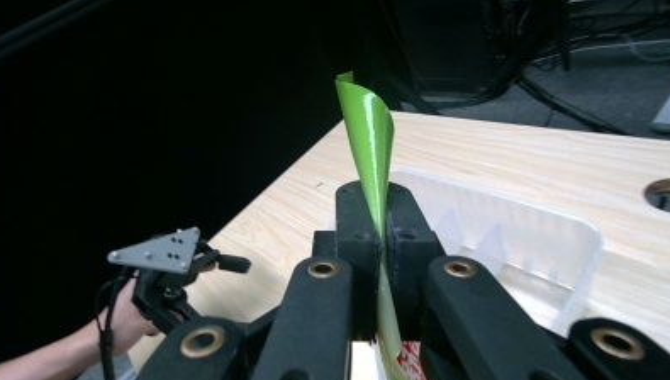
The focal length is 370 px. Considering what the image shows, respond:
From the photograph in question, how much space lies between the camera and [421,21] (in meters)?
1.645

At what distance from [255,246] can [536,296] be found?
39.8 cm

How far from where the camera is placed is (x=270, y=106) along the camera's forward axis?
1.392 m

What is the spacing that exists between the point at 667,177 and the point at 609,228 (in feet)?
0.301

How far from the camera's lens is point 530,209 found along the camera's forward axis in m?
0.320

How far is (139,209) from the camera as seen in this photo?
1.130m

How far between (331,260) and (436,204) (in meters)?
0.361

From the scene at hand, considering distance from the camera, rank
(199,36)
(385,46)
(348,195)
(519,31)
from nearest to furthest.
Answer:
(348,195)
(199,36)
(385,46)
(519,31)

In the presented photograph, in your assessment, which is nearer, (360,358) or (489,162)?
(360,358)

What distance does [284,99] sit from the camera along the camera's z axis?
56.38 inches

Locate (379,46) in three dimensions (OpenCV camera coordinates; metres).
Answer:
(0.187, -0.609, 1.558)

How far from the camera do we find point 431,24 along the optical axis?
5.364 feet

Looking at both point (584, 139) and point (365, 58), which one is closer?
point (584, 139)

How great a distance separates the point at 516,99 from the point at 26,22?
5.965 ft

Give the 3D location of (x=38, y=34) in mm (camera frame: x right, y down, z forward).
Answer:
(-718, -376, 887)

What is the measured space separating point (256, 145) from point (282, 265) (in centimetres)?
92.5

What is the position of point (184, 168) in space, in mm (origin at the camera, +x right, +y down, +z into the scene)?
(-493, -70, 1205)

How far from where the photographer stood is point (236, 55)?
4.138ft

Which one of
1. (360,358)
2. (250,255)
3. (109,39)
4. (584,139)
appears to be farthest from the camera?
(109,39)

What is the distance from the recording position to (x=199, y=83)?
3.901ft

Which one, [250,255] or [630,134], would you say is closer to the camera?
[250,255]

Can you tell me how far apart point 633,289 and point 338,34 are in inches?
56.89

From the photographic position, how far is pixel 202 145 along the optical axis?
48.54 inches
